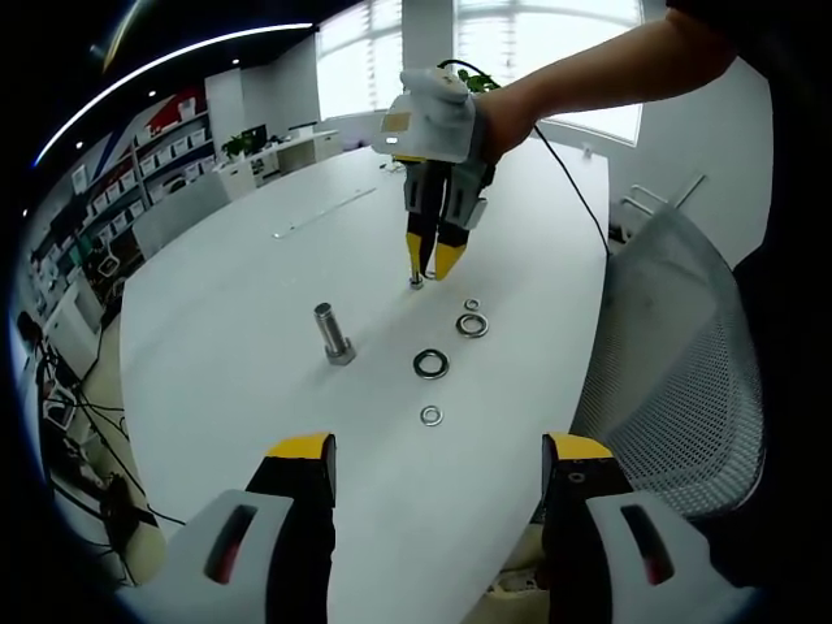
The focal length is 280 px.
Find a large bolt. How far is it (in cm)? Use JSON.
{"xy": [339, 350], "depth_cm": 26.2}
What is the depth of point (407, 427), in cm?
22.3
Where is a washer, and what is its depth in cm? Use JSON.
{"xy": [437, 354], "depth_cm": 27.7}
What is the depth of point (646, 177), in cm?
167.3
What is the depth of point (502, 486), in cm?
18.2
